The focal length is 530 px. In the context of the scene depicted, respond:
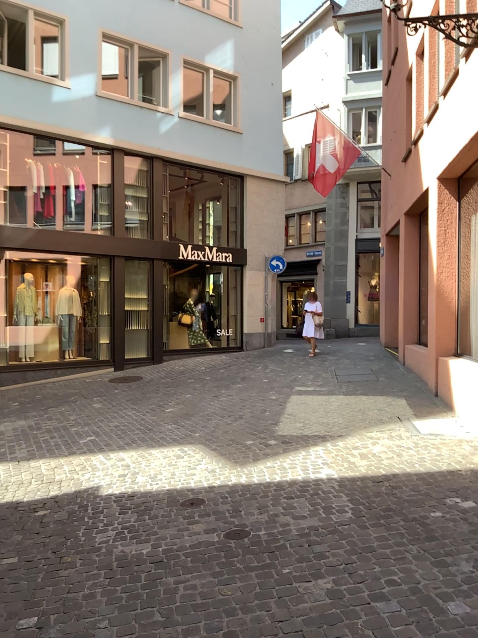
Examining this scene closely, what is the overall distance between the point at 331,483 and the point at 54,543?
2157 millimetres

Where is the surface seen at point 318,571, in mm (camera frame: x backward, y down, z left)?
(-2943, 1404, -436)

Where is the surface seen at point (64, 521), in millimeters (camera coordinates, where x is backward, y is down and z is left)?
(-4000, 1533, 1320)

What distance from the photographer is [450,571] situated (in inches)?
112

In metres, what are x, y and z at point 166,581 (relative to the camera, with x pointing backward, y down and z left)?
(-2.96, 1.47, 0.41)

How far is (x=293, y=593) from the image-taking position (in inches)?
107

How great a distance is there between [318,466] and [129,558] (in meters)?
2.11

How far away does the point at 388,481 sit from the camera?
432 centimetres

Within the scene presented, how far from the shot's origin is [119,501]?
435cm

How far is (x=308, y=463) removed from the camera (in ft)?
16.2

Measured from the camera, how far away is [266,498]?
415 centimetres

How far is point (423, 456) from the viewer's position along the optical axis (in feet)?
16.1

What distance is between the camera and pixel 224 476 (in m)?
4.83

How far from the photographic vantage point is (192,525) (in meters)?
3.72
